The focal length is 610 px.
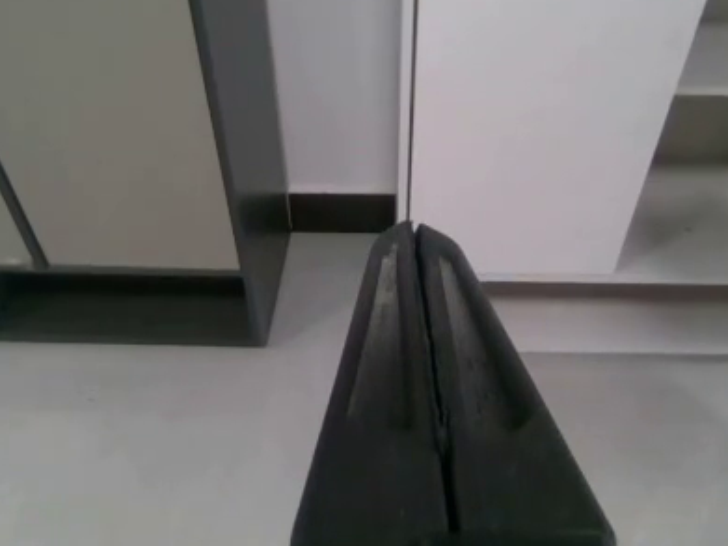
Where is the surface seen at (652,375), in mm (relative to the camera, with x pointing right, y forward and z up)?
(422, 888, -151)

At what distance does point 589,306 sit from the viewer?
92.9cm

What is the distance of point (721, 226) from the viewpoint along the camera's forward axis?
851mm

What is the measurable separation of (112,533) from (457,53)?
2.214 ft

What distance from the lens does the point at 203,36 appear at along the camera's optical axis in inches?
23.78

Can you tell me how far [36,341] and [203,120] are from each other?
492 millimetres

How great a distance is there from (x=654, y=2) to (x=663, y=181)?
1.331 ft

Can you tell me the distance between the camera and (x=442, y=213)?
0.742m

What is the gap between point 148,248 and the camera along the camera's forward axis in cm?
78.5

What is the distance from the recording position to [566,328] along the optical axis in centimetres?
91.1

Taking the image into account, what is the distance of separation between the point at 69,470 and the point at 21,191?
1.179 feet

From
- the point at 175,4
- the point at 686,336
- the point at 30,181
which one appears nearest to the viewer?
the point at 175,4

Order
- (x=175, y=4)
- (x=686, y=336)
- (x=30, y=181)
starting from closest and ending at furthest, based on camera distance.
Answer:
(x=175, y=4) < (x=30, y=181) < (x=686, y=336)

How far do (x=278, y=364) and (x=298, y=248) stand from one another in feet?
0.795

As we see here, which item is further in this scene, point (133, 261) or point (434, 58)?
point (133, 261)

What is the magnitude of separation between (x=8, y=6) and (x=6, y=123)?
0.446ft

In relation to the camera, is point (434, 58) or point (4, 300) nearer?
point (434, 58)

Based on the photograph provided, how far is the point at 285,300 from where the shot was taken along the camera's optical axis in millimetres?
983

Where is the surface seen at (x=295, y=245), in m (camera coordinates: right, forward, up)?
(-0.122, 1.075, 0.048)

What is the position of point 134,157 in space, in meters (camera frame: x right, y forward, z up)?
(-0.263, 0.696, 0.132)

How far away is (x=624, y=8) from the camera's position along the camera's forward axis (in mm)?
581

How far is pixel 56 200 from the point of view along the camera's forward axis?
2.426 ft
